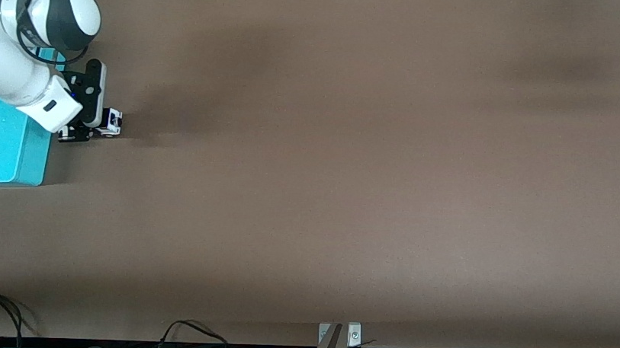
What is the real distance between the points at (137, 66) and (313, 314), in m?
0.671
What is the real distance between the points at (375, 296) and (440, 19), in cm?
63.9
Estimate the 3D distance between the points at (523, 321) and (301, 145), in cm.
56.7
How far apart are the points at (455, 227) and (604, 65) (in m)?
0.515
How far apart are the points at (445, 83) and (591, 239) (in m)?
0.441
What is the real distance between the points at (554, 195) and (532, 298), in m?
0.214
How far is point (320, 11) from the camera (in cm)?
118.7
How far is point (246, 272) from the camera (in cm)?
99.6
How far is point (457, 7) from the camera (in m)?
1.189
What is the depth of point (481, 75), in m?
1.133
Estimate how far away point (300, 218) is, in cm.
102.9
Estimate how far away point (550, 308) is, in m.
0.977
